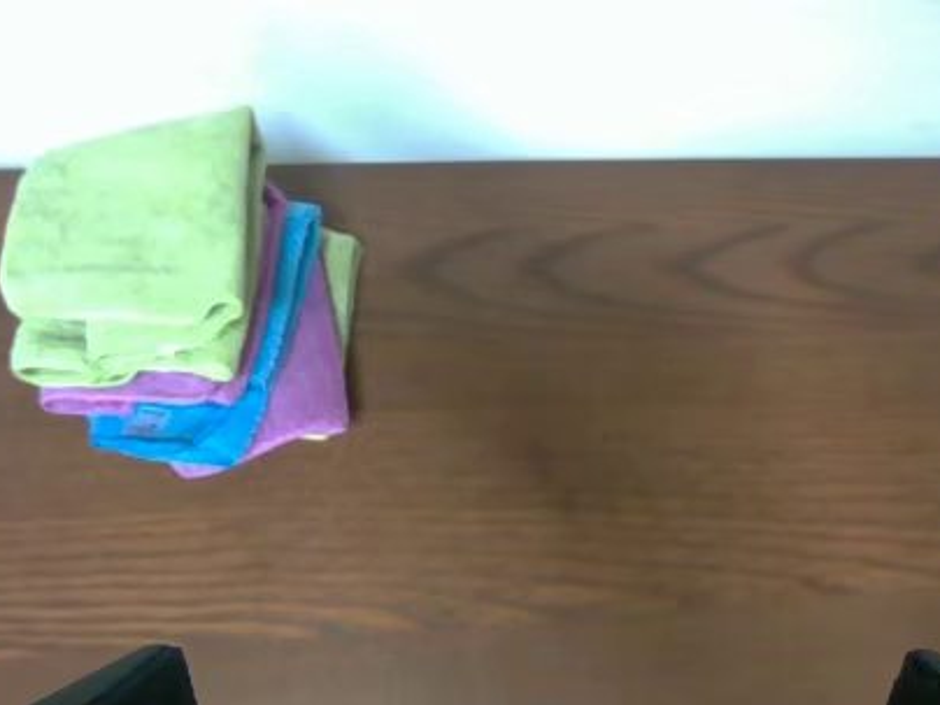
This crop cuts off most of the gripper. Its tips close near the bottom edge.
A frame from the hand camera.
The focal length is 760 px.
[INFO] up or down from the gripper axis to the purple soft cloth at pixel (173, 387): down
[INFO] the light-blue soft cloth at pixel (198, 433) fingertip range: 386 mm
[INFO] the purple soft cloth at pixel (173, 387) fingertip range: 367 mm
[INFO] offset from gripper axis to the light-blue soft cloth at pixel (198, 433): 191 mm to the left / 124 mm down
